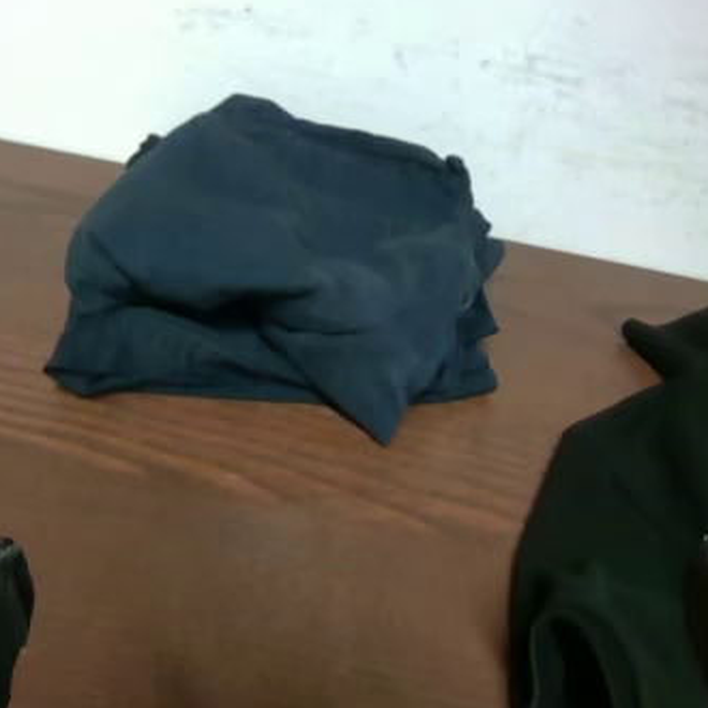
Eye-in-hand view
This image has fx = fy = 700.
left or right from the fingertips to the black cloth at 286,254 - Left
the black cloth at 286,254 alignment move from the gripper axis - Left by 4 centimetres; down by 5 centimetres
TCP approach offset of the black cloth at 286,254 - 26 centimetres
